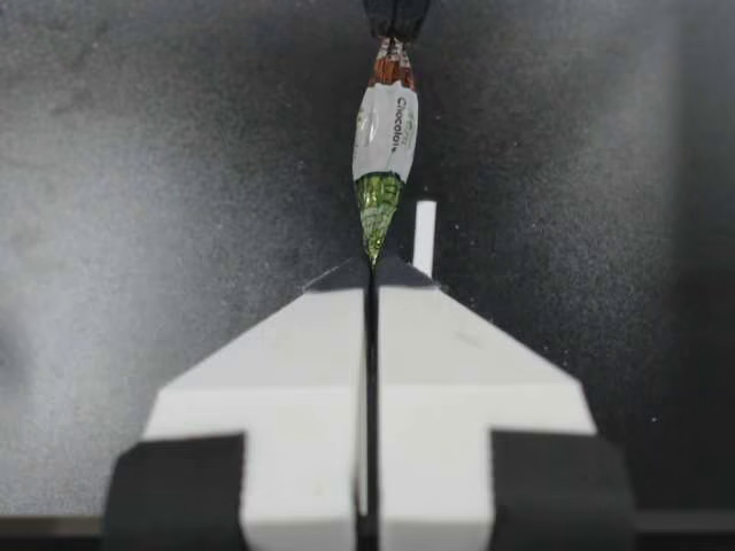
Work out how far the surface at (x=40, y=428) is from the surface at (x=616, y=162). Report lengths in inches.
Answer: About 12.3 in.
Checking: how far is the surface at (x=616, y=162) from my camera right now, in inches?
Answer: About 14.9 in.
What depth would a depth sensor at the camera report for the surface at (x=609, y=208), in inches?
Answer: About 14.6 in.
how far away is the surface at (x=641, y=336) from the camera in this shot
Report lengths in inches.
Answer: About 14.0 in.
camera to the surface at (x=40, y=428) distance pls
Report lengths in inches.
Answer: About 13.6 in.
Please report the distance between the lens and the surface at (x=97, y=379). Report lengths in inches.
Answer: About 13.8 in.
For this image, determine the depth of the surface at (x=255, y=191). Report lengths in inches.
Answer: About 14.7 in.
